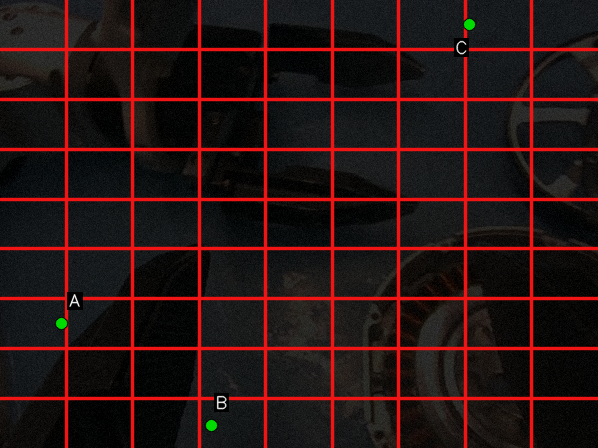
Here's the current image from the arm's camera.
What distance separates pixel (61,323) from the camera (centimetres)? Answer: 19.4 centimetres.
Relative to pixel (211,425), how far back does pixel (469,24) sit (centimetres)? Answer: 7.4 centimetres.
